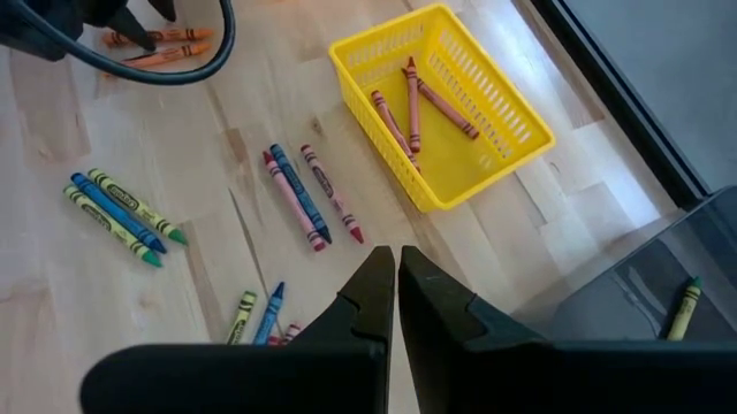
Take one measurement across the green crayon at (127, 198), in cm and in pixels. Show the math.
Real size ≈ 9.3 cm
Endpoints: (90, 171), (187, 244)
Size in the image = sqrt((187 - 90)^2 + (244 - 171)^2) = 121 px
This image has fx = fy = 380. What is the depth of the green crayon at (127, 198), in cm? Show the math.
Depth = focal length * real size / size in the image = 380 * 9.3 / 121 = 29.2 cm
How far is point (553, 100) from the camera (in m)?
0.362
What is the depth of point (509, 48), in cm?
37.8
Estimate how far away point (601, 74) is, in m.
0.364
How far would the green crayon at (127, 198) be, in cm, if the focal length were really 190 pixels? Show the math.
Depth = focal length * real size / size in the image = 190 * 9.3 / 121 = 14.6 cm
